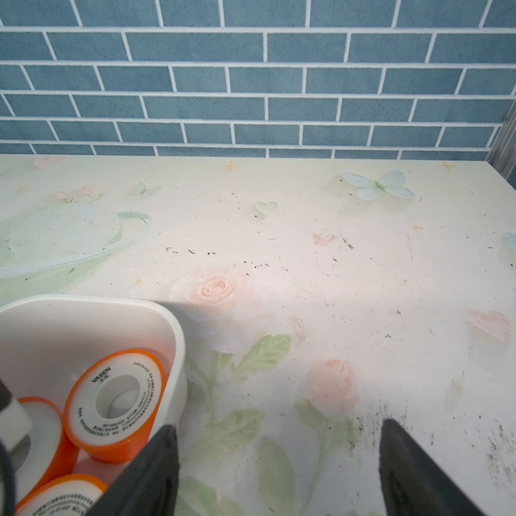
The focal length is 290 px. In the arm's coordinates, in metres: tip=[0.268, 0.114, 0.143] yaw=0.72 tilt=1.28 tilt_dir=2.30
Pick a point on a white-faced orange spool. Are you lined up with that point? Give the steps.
White-faced orange spool: at (113, 400)
Going straight down, the gripper lands at: (279, 514)
Gap right in the image ≈ -0.127 m
Gap up in the image ≈ 0.062 m
Image right, in the arm's axes = (cos(yaw), sin(yaw)) = (cos(0.72), sin(0.72)) = (0.752, 0.659)
Image up, in the arm's axes = (-sin(yaw), cos(yaw)) = (-0.659, 0.752)
Move = gap right × image right + gap up × image up = -0.127 × (0.752, 0.659) + 0.062 × (-0.659, 0.752) = (-0.136, -0.037) m
New position = tip + move = (0.268, 0.114) + (-0.136, -0.037) = (0.132, 0.077) m
Distance to move = √((-0.136)² + (-0.037)²) = 0.141 m
Lined up (within 0.02 m)? 0.141 ≥ 0.02, so no
